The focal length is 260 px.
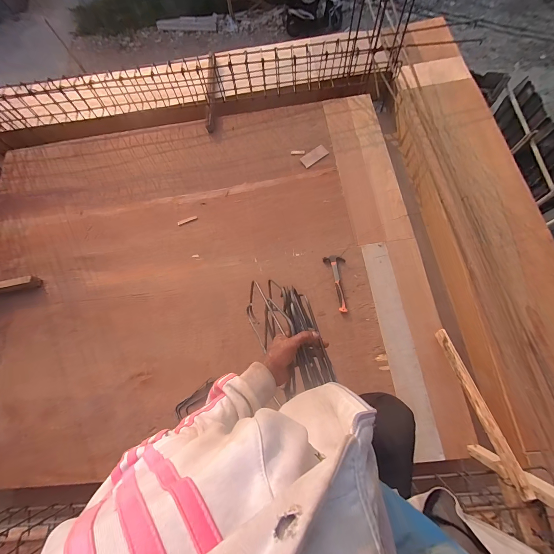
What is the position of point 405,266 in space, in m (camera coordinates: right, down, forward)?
(0.737, -0.058, 1.512)

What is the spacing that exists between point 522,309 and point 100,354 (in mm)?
2306

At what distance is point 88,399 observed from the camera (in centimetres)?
138.8

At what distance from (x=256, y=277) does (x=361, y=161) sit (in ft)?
3.26

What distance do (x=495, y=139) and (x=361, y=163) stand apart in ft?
2.50

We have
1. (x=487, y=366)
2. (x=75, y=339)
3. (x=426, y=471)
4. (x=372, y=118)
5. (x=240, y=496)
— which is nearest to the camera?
(x=240, y=496)

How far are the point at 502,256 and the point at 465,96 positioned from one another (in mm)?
1083

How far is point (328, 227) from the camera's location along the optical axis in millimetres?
1572

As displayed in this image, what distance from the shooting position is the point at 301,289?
58.55 inches

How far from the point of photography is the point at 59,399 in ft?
4.61

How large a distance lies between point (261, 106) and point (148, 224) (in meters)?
1.15

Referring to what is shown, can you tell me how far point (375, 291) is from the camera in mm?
1457

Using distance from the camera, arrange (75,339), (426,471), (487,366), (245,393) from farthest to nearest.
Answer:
(75,339)
(487,366)
(426,471)
(245,393)

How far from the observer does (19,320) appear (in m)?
1.58

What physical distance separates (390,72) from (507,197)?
1.06 m

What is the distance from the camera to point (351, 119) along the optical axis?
1.74 meters

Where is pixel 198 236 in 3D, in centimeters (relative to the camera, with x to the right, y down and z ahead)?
(-50.5, -25.8, 168.8)

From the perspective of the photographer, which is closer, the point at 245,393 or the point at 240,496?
the point at 240,496

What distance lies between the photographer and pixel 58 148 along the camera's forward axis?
1.97 m

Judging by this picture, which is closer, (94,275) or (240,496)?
(240,496)

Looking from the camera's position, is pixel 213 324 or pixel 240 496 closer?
pixel 240 496

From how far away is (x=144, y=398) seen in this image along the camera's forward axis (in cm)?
135.7

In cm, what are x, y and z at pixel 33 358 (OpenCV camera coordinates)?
(-139.4, 46.3, 150.5)
